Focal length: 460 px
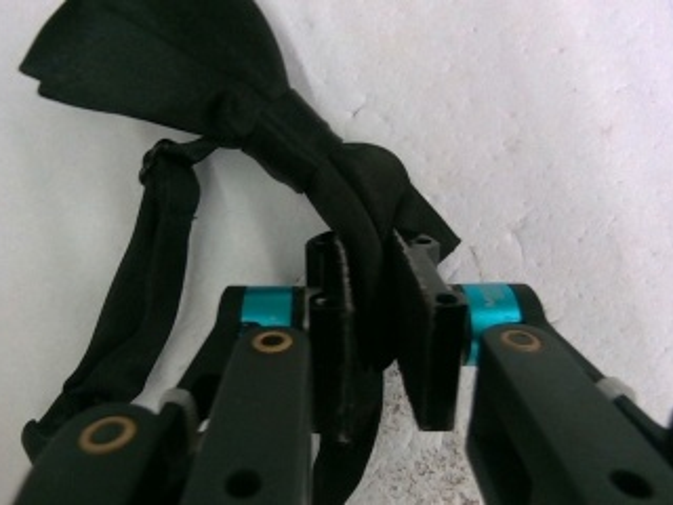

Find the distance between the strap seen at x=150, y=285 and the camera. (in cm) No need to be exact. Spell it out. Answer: Ten centimetres.
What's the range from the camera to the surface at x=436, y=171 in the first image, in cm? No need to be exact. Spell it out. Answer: Eleven centimetres.
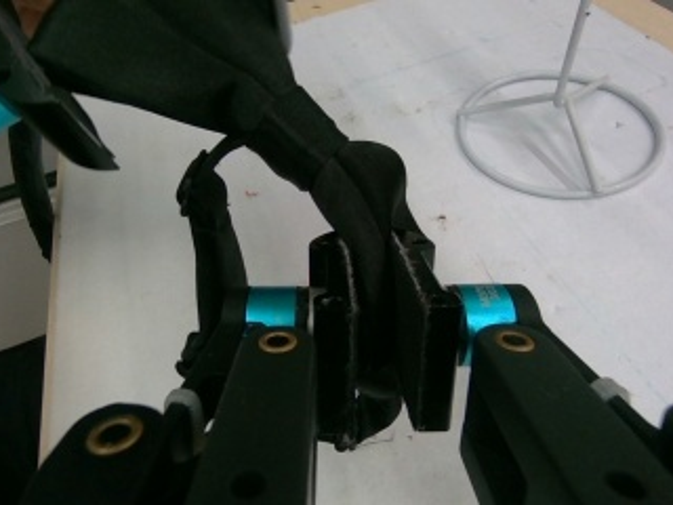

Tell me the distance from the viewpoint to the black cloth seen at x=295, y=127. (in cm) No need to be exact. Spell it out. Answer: Nine centimetres.
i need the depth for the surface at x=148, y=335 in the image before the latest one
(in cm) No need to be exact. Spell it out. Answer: Nine centimetres.
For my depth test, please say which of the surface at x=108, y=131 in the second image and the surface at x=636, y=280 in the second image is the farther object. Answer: The surface at x=108, y=131 in the second image.
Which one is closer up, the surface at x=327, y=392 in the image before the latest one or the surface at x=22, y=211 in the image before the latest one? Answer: The surface at x=327, y=392 in the image before the latest one.
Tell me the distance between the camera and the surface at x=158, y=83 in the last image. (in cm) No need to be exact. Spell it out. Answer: Eight centimetres.
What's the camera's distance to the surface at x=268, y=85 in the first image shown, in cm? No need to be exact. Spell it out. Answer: Eight centimetres.
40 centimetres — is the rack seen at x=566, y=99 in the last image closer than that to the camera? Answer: Yep.
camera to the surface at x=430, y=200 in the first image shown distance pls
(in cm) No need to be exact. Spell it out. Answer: Eleven centimetres.
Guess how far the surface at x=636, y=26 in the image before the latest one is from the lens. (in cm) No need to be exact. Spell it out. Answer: Eleven centimetres.
